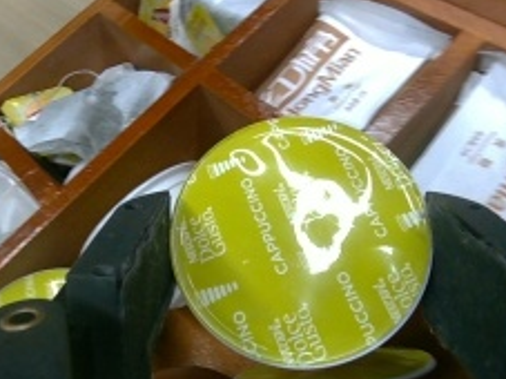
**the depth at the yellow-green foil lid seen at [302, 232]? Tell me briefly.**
It's about 3.3 in away.

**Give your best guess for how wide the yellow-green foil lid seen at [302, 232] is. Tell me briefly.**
My estimate is 1.8 in.

